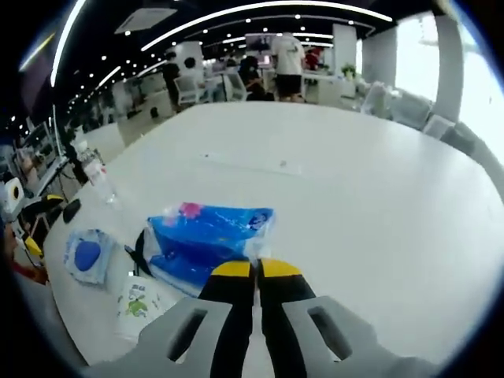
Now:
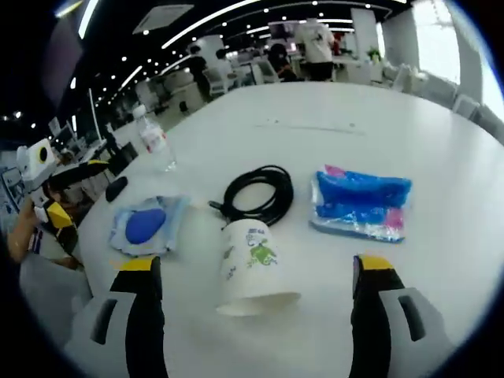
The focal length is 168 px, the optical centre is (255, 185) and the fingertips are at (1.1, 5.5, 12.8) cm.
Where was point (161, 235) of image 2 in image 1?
[96, 267]
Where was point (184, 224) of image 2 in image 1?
[113, 259]
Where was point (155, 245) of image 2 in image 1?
[92, 275]
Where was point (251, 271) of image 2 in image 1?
[126, 319]
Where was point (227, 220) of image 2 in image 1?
[136, 265]
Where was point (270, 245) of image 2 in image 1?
[146, 300]
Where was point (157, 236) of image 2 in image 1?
[94, 268]
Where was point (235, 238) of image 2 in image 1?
[124, 290]
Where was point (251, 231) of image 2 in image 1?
[134, 286]
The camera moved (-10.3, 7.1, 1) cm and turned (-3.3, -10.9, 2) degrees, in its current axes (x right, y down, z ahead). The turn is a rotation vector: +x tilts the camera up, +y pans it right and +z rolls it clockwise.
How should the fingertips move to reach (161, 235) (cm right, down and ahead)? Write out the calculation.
Same point in image 1: (96, 267)
Lens distortion: too large to triangulate
Depth ≈ 21.8 cm
Right of the camera ≈ -14.4 cm
Down from the camera ≈ 7.5 cm
Offset = (right, down, depth) - fingertips = (-14.4, 7.5, 21.8) - (1.1, 5.5, 12.8) = (-15.5, 2.0, 9.0) cm
Between the fingers? no
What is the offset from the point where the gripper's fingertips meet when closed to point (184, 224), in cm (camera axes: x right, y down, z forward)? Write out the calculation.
Same point in image 1: (113, 259)
Lens distortion: too large to triangulate
Depth ≈ 23.8 cm
Right of the camera ≈ -10.9 cm
Down from the camera ≈ 5.9 cm
Offset = (right, down, depth) - fingertips = (-10.9, 5.9, 23.8) - (1.1, 5.5, 12.8) = (-12.0, 0.4, 11.0) cm
Between the fingers? no
